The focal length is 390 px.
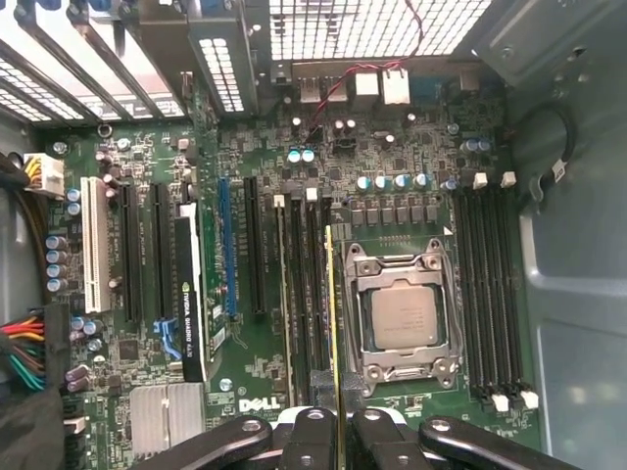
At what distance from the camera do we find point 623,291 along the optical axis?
0.196 metres

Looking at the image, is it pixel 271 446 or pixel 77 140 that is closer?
pixel 271 446

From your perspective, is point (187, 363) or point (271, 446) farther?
point (187, 363)

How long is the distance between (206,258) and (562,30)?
203 mm

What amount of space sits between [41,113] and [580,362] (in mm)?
357

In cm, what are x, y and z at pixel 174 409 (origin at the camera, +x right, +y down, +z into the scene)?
(-8.6, 10.6, 24.2)

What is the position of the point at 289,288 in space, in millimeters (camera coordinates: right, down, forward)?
(-15, 32, 259)

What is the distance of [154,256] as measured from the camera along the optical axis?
252 mm

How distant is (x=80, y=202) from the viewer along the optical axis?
252 mm

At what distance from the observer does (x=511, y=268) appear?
269 millimetres

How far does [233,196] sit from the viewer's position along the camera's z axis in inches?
10.36

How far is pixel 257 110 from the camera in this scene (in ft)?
0.847

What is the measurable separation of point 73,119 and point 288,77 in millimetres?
141

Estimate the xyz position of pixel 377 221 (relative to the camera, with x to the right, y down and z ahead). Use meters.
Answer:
(0.044, -0.013, 0.262)

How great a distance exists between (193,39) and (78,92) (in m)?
0.092

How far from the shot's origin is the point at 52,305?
23.4 cm

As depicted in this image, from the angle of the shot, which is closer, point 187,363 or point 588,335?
point 187,363

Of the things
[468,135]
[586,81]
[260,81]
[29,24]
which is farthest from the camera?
[468,135]

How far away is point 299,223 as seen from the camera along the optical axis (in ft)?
0.853

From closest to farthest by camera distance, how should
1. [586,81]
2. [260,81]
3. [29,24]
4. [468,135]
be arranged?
[29,24] → [586,81] → [260,81] → [468,135]

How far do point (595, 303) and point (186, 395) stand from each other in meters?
0.247

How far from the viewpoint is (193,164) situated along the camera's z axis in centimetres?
20.5

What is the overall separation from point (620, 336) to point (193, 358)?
0.715 feet
